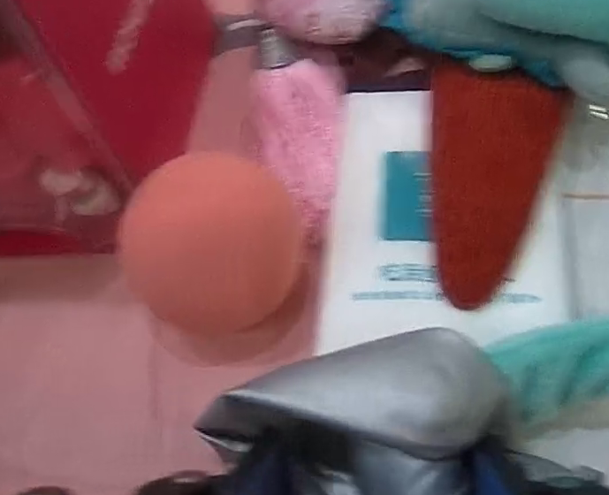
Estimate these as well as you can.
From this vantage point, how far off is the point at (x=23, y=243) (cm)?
Roughly 23.0 cm.
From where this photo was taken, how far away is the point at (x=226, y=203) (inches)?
6.7 in from the camera.
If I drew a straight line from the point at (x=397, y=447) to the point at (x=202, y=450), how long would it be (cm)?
Roughly 8.3 cm in a straight line.
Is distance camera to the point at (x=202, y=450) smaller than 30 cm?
Yep
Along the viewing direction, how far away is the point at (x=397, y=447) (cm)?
The camera is 11.6 cm from the point at (x=397, y=447).
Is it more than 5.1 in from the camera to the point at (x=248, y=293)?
Yep
